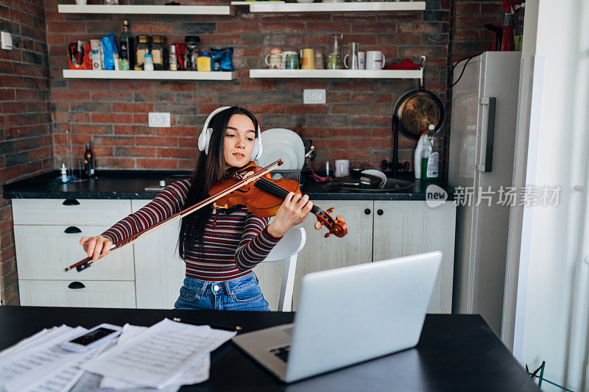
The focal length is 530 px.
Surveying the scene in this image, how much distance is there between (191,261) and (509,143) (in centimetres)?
156

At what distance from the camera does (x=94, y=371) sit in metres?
0.98

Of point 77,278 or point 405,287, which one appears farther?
point 77,278

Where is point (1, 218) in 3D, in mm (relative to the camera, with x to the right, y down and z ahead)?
(-1442, 109, 2580)

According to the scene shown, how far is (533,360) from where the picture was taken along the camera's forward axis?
2.18 meters

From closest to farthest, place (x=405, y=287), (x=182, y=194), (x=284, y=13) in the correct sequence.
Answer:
1. (x=405, y=287)
2. (x=182, y=194)
3. (x=284, y=13)

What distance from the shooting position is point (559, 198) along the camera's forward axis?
204cm

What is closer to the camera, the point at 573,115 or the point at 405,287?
the point at 405,287

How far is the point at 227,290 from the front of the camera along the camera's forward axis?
5.40 feet

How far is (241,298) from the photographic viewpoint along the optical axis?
166cm

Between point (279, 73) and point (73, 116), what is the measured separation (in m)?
1.30

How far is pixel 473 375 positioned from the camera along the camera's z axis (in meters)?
1.00

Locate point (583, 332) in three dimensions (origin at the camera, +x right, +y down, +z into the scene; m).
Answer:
(1.13, 0.53, 2.05)

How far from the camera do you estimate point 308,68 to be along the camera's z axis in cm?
293

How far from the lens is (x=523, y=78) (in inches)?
79.4

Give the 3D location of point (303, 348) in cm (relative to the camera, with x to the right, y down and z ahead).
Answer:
(2, 26, 91)

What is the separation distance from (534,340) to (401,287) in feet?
4.82

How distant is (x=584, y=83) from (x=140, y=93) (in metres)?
2.32

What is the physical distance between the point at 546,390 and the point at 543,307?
0.35 meters

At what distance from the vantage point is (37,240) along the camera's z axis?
8.77 feet

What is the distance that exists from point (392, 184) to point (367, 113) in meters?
0.54

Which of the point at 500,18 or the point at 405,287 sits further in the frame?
the point at 500,18

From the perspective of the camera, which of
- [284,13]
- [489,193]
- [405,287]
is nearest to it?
[405,287]
